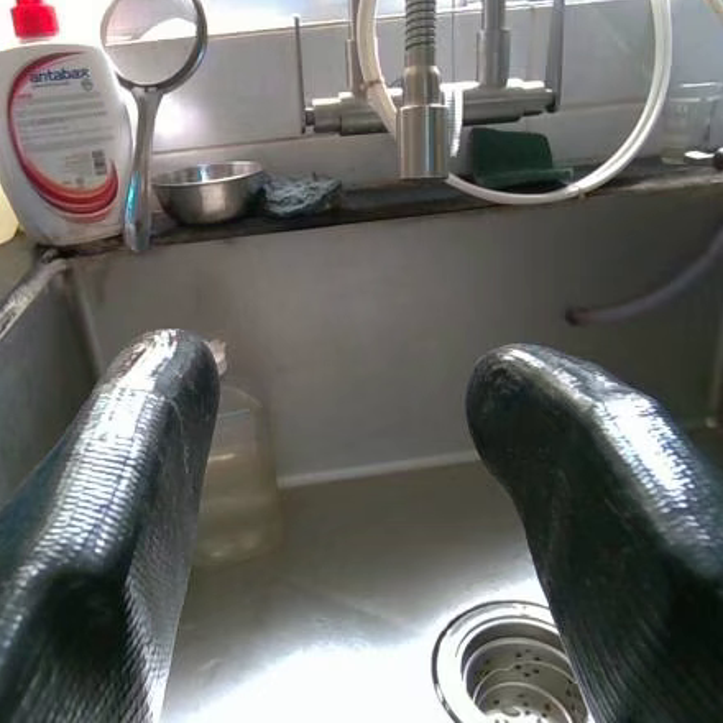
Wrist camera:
width of the utensil seen at (209,193)?
1: 2.9 in 2: 27.8 in 3: 13.2 in 4: 6.2 in
1: 2.9 in
